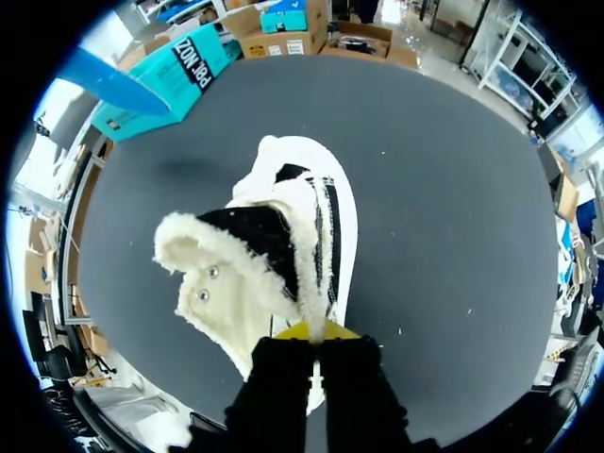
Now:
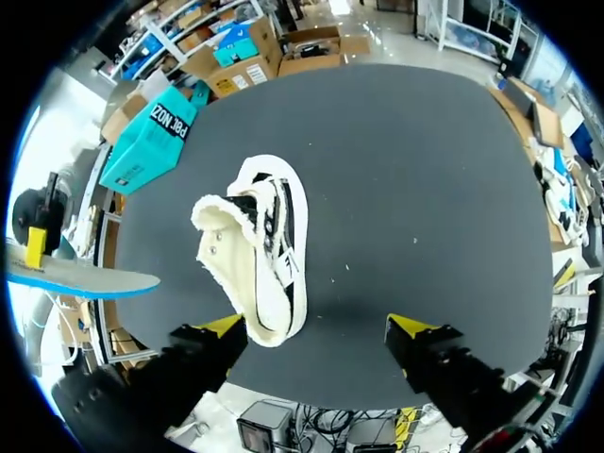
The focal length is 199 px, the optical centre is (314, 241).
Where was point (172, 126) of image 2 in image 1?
[194, 70]
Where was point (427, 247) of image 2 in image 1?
[474, 320]
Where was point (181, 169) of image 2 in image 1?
[189, 126]
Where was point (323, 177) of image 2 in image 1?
[393, 206]
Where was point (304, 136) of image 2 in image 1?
[374, 139]
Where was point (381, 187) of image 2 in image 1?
[453, 242]
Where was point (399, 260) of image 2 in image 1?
[449, 330]
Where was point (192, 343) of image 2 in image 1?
on the gripper
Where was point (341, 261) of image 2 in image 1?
[392, 324]
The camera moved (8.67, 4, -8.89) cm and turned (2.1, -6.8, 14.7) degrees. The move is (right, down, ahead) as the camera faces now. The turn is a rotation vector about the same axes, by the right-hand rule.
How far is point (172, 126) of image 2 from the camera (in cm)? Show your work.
Match in image 1: (194, 70)
Lens distortion: too large to triangulate
Depth ≈ 35.0 cm
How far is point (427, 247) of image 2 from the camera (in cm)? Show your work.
Match in image 1: (474, 320)
Lens distortion: too large to triangulate
Depth ≈ 23.2 cm
